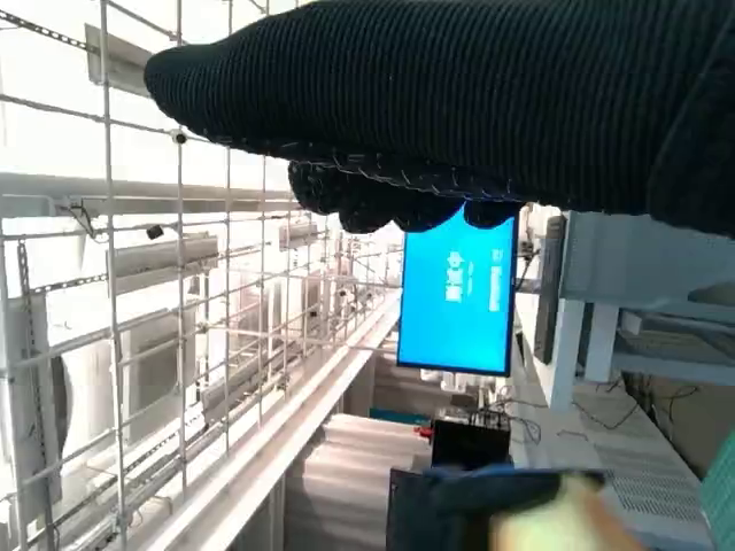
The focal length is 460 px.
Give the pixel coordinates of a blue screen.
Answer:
(456, 293)

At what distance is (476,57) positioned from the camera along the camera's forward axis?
56mm

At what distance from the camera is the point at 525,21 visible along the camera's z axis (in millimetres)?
54
